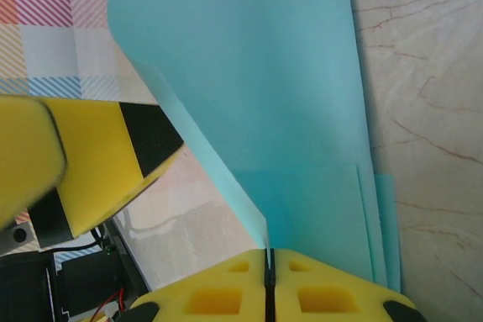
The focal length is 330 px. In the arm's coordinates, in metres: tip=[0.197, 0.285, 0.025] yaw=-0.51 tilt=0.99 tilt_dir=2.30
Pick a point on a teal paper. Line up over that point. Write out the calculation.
Teal paper: pixel (253, 65)
Going straight down, the gripper lands at: (316, 248)
Offset right in the picture ≈ -0.012 m
Offset up in the picture ≈ 0.055 m
Picture right, in the arm's axes = (cos(yaw), sin(yaw)) = (cos(-0.51), sin(-0.51)) = (0.873, -0.488)
Picture up, in the arm's axes = (-sin(yaw), cos(yaw)) = (0.488, 0.873)
Move = offset right × picture right + offset up × picture up = -0.012 × (0.873, -0.488) + 0.055 × (0.488, 0.873) = (0.016, 0.054) m
Goal = tip + move = (0.197, 0.285) + (0.016, 0.054) = (0.213, 0.339) m
Distance to move = √(0.016² + 0.054²) = 0.056 m
Already lined up (within 0.02 m)? 0.056 ≥ 0.02, so no
